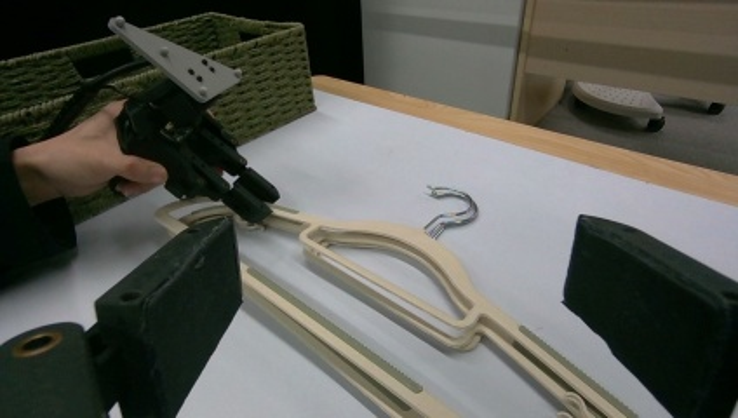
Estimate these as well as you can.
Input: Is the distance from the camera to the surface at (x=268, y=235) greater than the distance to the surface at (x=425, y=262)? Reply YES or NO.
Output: YES
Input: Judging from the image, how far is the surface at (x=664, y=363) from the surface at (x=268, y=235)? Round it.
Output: 13 inches
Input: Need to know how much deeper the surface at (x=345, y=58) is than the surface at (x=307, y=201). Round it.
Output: 47 inches
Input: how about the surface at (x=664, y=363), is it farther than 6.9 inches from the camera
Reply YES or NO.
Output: NO
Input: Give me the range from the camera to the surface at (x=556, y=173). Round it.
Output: 15 inches
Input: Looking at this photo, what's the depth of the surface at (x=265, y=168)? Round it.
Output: 18 inches
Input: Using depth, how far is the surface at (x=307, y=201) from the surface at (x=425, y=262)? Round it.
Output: 6 inches
